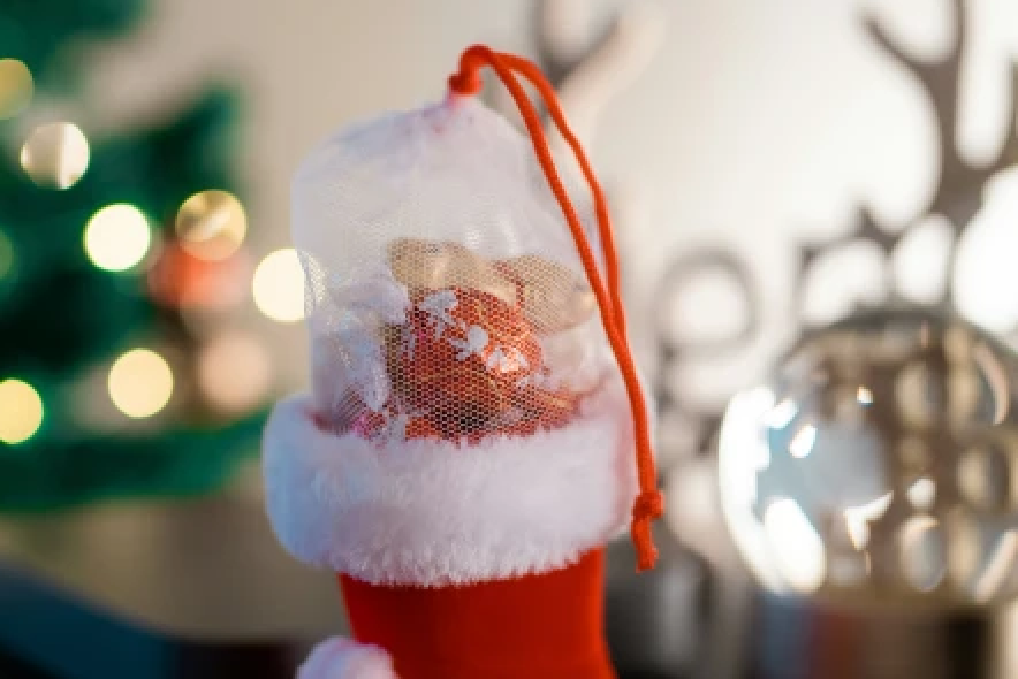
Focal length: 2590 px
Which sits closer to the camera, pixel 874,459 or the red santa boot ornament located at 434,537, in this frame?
The red santa boot ornament located at 434,537.
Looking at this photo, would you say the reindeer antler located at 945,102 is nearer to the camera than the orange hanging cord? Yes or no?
No.
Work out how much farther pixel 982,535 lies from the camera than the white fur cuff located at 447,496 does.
8.8cm.
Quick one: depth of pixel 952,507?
61.7cm.
